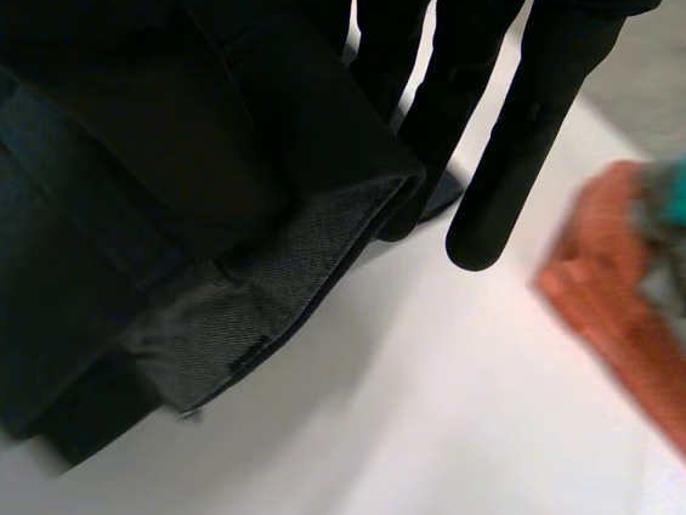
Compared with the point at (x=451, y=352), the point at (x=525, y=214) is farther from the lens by 11.1 centimetres.
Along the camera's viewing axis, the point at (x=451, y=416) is 23.5 centimetres out.
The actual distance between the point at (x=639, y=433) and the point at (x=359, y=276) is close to 18.8 centimetres.
